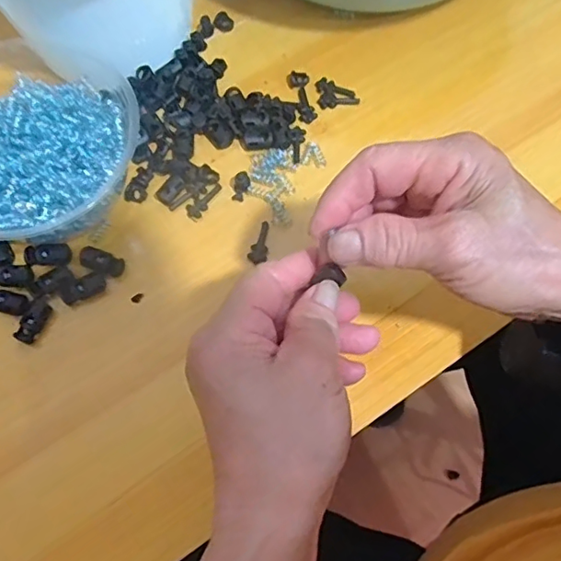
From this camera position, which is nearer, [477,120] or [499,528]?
[499,528]

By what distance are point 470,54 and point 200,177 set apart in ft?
0.755

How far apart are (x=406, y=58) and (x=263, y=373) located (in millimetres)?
309

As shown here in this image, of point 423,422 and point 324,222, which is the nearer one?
point 324,222

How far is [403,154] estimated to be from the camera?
0.764 feet

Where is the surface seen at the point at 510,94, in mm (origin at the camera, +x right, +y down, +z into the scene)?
(174, -140, 414)

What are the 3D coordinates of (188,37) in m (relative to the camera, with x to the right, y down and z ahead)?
(-0.069, -0.181, 0.408)

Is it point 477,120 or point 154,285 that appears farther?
point 477,120

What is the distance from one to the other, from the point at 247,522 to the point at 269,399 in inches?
1.70

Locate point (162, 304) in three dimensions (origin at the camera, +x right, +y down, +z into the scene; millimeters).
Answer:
(-75, 16, 351)

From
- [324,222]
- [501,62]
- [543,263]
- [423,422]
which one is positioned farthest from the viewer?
[423,422]

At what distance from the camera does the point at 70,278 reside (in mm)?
349

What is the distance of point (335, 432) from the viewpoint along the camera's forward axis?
206 mm

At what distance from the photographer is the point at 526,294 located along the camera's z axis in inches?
8.78

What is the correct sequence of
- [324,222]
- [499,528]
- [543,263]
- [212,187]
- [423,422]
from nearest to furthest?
1. [543,263]
2. [324,222]
3. [499,528]
4. [212,187]
5. [423,422]

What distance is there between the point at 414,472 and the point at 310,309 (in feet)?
2.128

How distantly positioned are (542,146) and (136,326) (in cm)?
31.3

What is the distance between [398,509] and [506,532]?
1.640ft

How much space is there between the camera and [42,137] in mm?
349

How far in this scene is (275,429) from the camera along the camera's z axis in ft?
0.660

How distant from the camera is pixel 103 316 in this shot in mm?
349

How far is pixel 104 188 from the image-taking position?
0.332 metres

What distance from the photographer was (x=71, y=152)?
34.7cm
